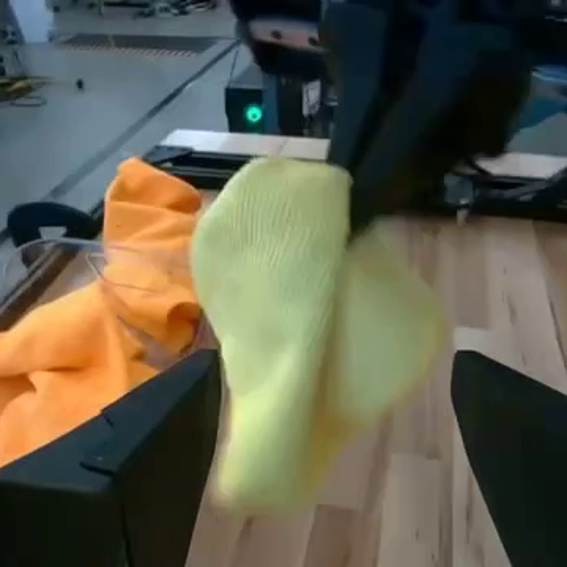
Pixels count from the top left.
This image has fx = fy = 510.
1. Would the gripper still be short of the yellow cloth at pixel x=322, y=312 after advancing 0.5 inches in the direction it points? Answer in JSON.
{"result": true}
